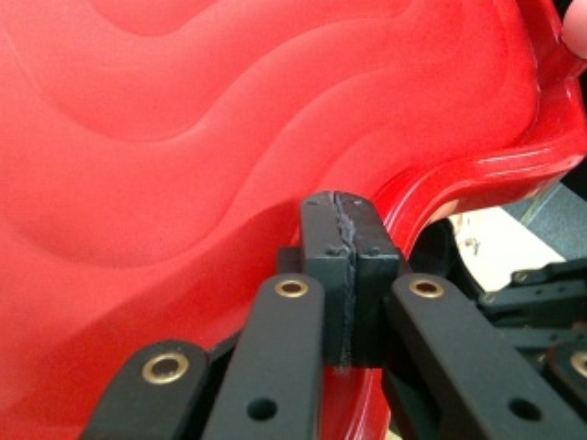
**Please tell me the depth of the spot at pixel (364, 173) as seen from the camera.**
~12.9 cm.

**Need depth of the spot at pixel (387, 277) from the camera.**
~7.9 cm.

**Is the camera more than 22 cm away from the spot at pixel (419, 147)?**
No.

**please estimate depth for the spot at pixel (422, 28)**
~15.0 cm.

**Of the spot at pixel (459, 99) and the spot at pixel (369, 341), which one is farther from the camera?**
The spot at pixel (459, 99).

**So how far away from us is the spot at pixel (298, 299) in this picture?**
~6.9 cm.

**Distance, the spot at pixel (298, 299) to the spot at pixel (364, 173)?**
~7.0 cm.

